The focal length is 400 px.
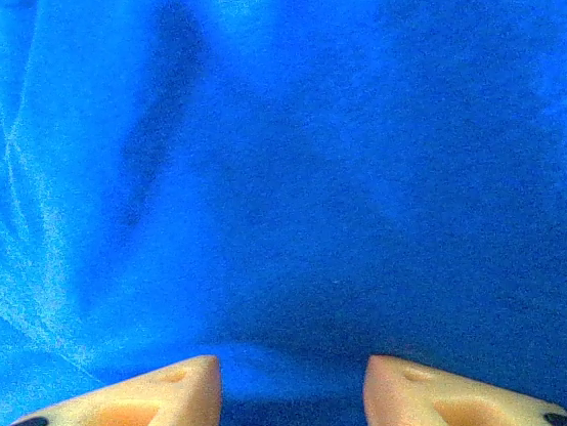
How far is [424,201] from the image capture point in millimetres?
74

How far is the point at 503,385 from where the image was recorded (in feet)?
0.237

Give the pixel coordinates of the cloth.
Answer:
[330,178]

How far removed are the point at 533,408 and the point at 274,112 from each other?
0.071 meters

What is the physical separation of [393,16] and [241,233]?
54mm

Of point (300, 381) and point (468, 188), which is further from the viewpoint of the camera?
point (300, 381)

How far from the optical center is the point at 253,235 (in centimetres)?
9.2

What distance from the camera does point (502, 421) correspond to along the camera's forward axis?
6.4 cm

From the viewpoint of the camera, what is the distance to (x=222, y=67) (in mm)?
84

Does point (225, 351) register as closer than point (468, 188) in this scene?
No

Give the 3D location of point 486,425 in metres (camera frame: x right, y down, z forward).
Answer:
(0.036, 0.037, 0.068)

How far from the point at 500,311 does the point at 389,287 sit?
0.021 metres

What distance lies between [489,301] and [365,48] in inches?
2.03

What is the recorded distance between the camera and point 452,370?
0.077m

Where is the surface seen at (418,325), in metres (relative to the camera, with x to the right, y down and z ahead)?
(0.027, 0.022, 0.079)

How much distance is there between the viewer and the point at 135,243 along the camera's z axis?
10.4 centimetres

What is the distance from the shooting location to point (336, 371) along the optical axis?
0.089m
